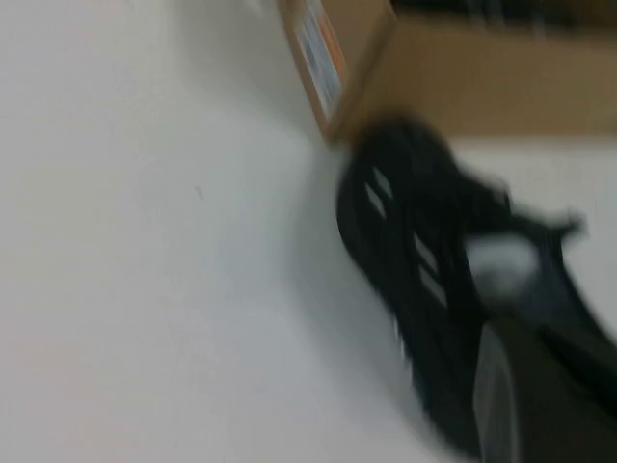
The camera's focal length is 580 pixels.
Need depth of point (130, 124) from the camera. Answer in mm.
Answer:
~398 mm
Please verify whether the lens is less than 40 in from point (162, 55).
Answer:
yes
